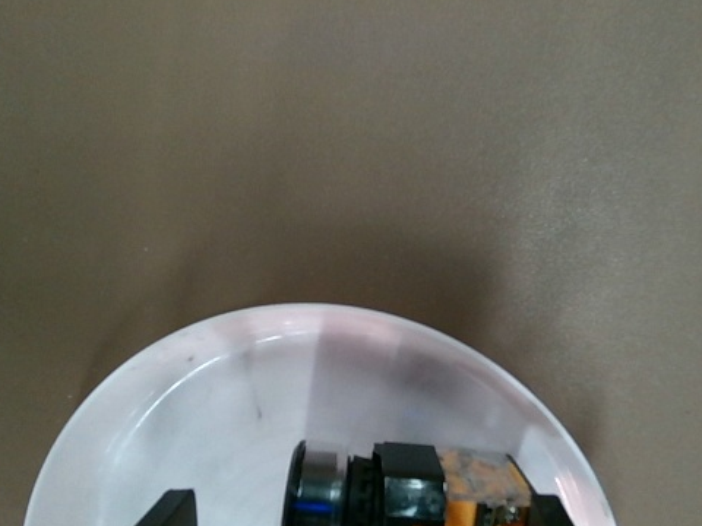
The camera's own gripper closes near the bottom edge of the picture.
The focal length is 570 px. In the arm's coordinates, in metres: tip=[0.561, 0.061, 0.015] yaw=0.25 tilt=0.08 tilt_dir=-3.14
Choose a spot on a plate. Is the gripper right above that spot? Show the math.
Plate: at (205, 412)
Where the gripper would land: (368, 507)
Error right in the picture ≈ -0.054 m
Error up in the picture ≈ 0.023 m
Picture right, in the arm's axes = (cos(yaw), sin(yaw)) = (cos(0.25), sin(0.25)) = (0.969, 0.247)
Picture up, in the arm's axes = (-sin(yaw), cos(yaw)) = (-0.247, 0.969)
Move = error right × picture right + error up × picture up = -0.054 × (0.969, 0.247) + 0.023 × (-0.247, 0.969) = (-0.058, 0.009) m
Target = tip + move = (0.561, 0.061) + (-0.058, 0.009) = (0.503, 0.070) m
Length of the move = √((-0.058)² + 0.009²) = 0.059 m
Lined up (within 0.02 m)? 0.059 ≥ 0.02, so no
